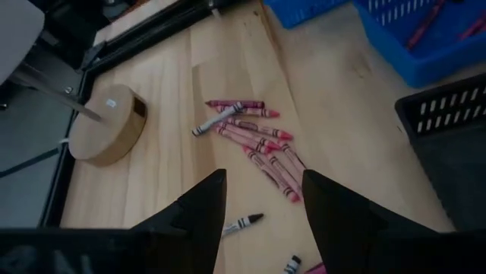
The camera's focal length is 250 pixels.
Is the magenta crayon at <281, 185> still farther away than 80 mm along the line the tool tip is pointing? yes
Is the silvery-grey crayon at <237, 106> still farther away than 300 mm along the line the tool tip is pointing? no
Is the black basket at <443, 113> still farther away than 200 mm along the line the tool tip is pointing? no
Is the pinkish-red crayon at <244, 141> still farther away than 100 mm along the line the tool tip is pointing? yes
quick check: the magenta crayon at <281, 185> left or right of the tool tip right
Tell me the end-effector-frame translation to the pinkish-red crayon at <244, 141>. left by 11 mm, down by 46 mm, forward by 177 mm
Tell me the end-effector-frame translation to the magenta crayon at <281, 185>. right by 27 mm, down by 74 mm, forward by 123 mm
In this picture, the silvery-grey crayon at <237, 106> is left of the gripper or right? left
